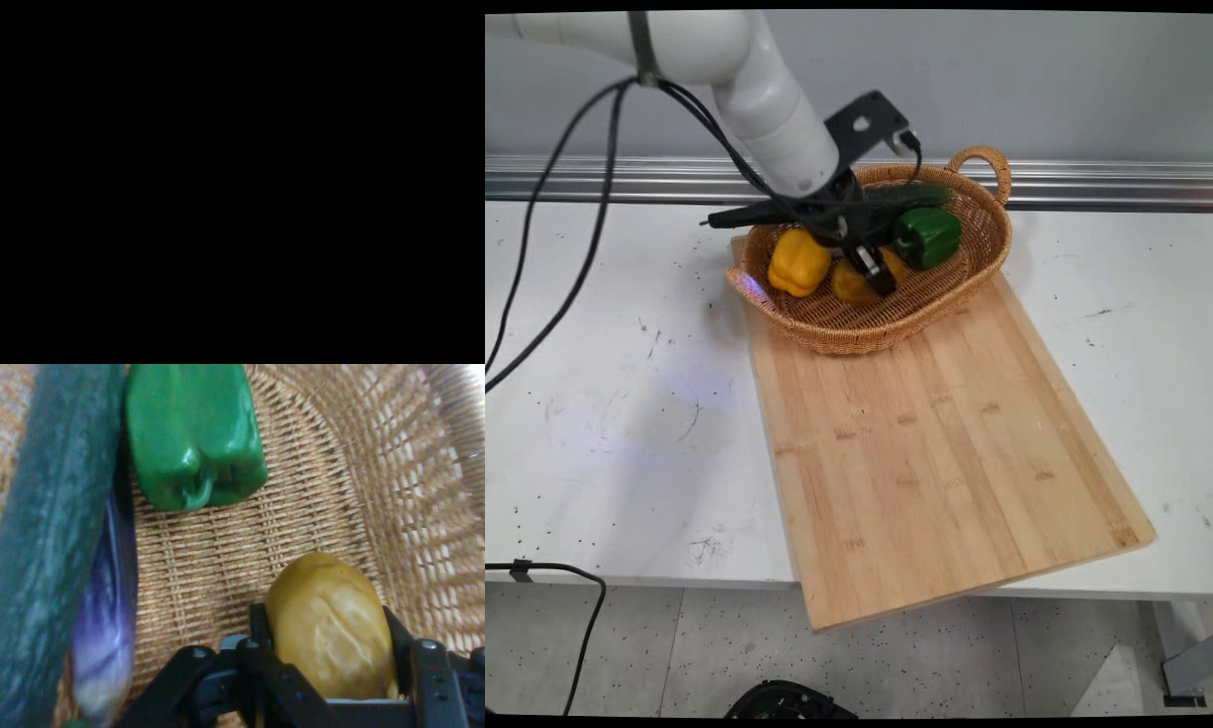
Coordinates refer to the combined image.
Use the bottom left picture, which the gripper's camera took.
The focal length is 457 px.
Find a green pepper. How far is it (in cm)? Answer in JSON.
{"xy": [192, 432], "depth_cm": 20.6}
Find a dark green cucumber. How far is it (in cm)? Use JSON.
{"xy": [53, 531], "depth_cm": 17.9}
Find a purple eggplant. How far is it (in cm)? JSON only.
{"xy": [107, 638], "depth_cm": 21.5}
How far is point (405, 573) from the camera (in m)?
0.25
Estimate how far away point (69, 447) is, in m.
0.19
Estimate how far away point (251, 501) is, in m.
0.27
